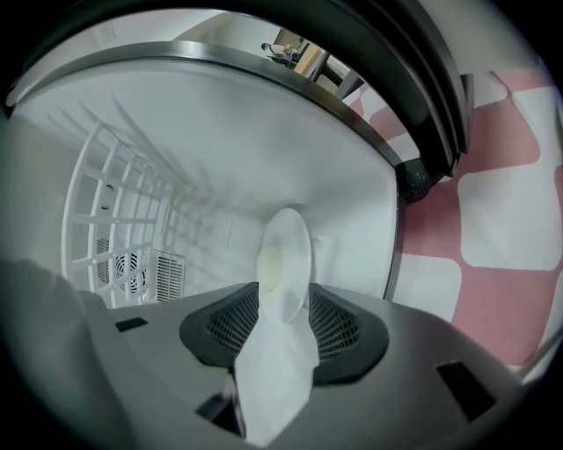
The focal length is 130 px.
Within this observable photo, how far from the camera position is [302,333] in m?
0.114

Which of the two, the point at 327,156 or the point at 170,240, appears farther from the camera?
the point at 170,240

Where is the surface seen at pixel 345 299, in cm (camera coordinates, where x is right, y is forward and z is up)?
(4.1, 7.5, -5.0)

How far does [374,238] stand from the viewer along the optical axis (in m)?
0.083

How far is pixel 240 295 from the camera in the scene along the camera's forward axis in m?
0.082

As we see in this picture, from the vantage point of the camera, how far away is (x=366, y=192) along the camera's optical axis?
0.089 m

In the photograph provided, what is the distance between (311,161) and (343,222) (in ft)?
0.196

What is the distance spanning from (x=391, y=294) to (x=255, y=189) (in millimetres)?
160

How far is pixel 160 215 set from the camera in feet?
0.599

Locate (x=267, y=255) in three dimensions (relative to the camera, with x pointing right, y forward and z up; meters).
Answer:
(-0.020, 0.184, -0.047)

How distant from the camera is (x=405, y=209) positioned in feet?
0.263

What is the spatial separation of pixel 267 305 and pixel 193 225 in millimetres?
179

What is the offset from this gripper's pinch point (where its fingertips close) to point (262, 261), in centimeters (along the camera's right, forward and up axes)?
(-2.1, 7.6, -0.3)

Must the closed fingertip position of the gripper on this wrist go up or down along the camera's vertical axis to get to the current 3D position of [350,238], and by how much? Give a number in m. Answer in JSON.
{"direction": "up", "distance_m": 0.040}

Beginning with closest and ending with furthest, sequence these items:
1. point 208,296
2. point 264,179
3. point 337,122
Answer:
point 337,122
point 208,296
point 264,179

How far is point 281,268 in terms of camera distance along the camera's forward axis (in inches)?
6.58

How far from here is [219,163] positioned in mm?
98

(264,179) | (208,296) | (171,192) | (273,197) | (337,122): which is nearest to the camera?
(337,122)

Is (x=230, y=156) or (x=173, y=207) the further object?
(x=173, y=207)

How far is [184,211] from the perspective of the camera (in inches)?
7.94

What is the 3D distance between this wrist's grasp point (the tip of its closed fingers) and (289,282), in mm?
41

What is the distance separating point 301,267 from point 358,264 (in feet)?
0.187

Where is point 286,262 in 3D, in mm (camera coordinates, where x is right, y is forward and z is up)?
(5, 159, -49)

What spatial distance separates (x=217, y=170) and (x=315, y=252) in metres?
0.121

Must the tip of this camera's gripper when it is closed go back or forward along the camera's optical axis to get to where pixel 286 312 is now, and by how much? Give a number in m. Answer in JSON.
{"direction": "forward", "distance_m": 0.026}

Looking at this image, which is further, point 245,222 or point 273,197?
point 245,222

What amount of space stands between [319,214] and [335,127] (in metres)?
0.092
